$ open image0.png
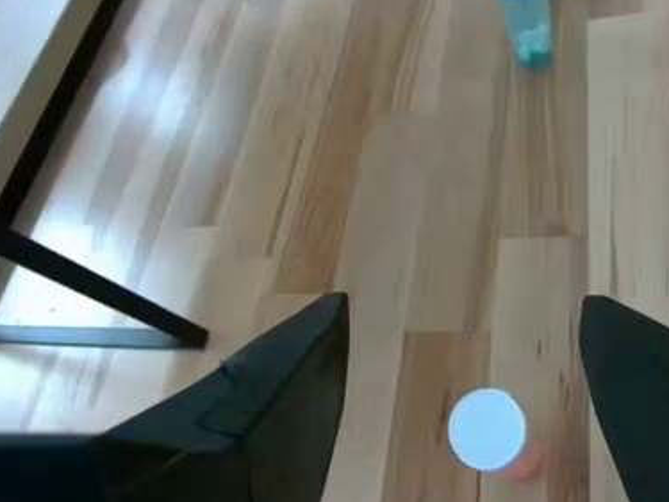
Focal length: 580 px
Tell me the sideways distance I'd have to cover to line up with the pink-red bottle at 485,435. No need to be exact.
0.01 m right
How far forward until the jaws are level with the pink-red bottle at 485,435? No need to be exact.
0.06 m
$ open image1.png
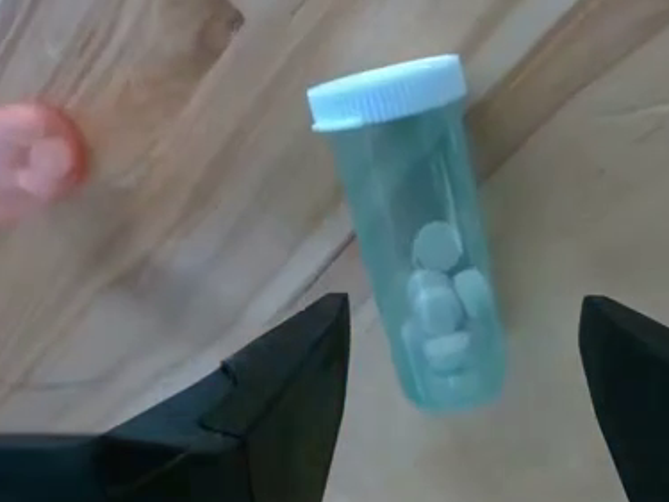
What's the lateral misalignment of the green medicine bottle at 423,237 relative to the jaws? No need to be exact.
0.01 m left
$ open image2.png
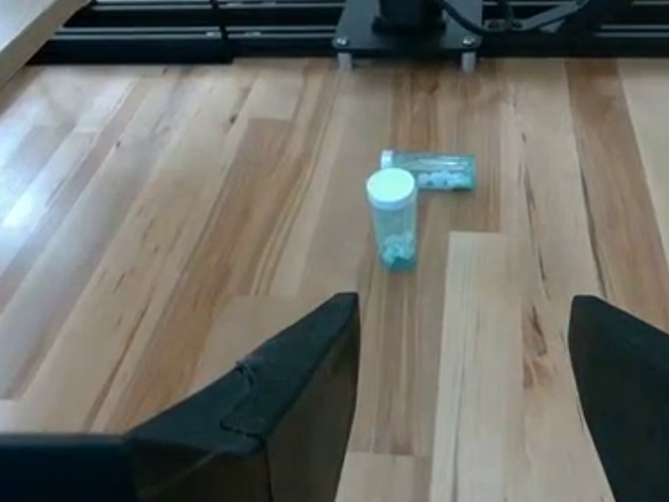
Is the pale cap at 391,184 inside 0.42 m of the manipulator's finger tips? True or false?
True
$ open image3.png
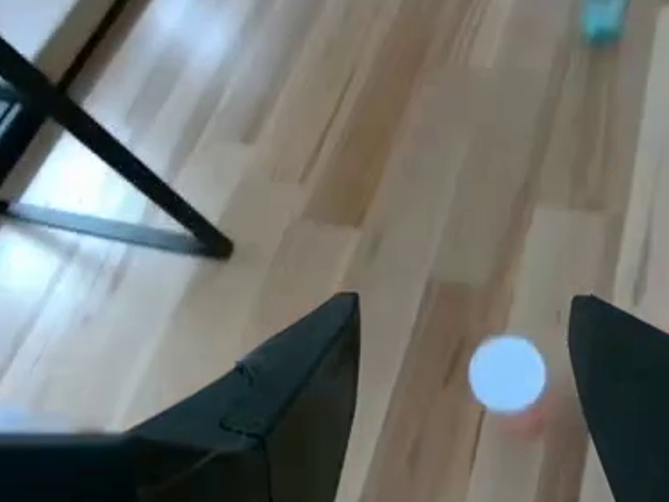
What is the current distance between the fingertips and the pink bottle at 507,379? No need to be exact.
0.09 m
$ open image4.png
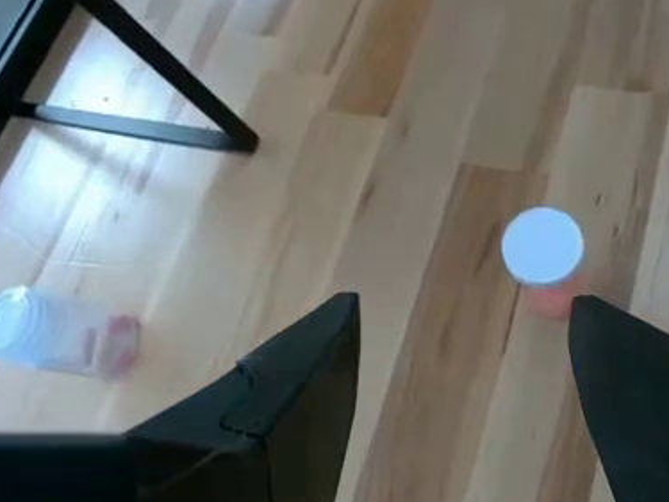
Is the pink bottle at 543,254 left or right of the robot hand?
Right
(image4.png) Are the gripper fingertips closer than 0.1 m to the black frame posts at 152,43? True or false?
False
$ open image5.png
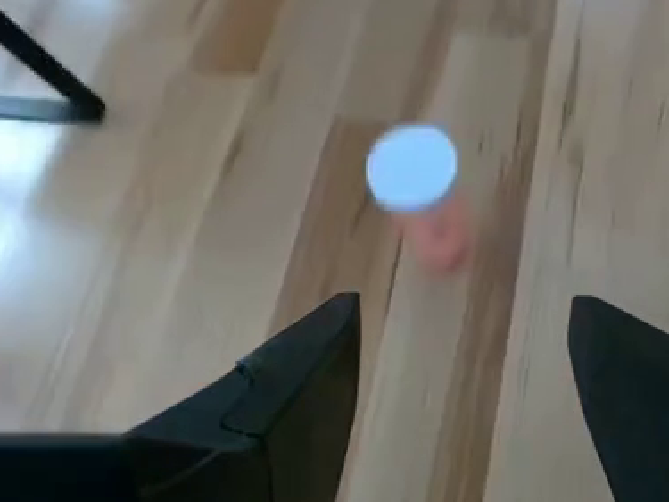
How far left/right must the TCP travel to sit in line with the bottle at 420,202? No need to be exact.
0.01 m left
